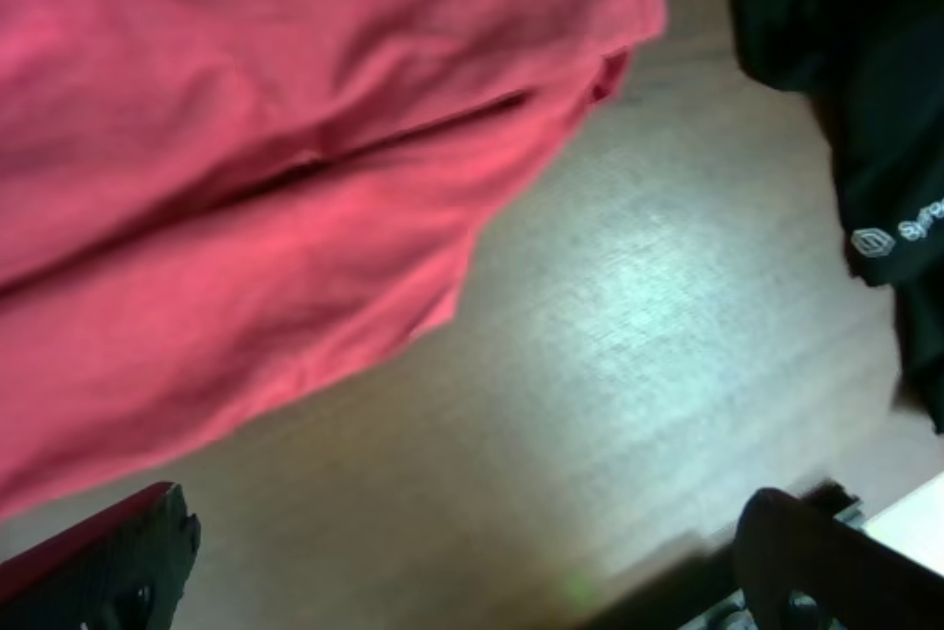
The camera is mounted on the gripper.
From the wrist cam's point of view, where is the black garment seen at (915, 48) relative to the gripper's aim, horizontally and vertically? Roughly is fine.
209mm to the right, 64mm up.
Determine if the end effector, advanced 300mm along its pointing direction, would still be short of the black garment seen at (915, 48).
No.
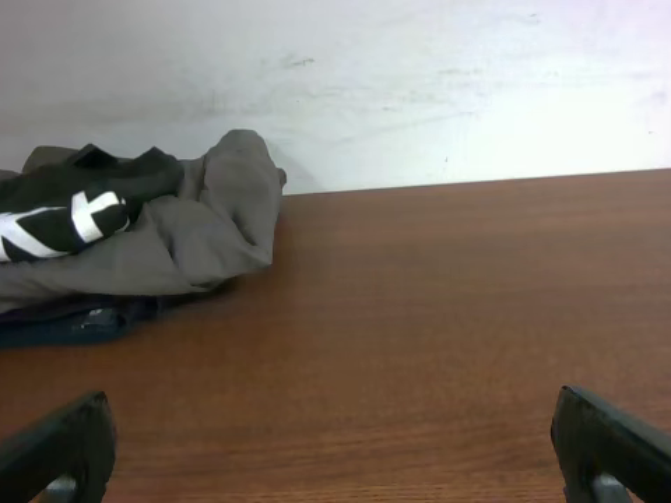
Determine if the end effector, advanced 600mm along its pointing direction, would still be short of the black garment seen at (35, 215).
No.
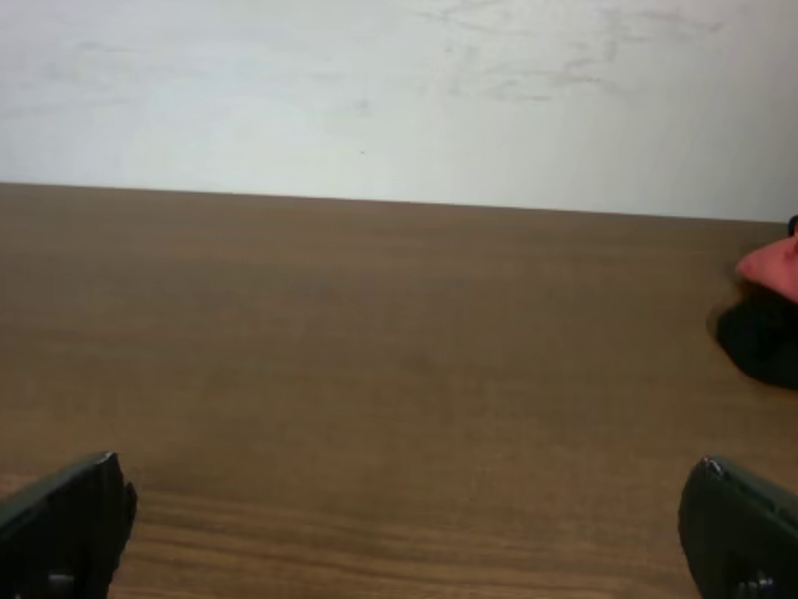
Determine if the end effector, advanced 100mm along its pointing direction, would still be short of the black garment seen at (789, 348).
Yes.
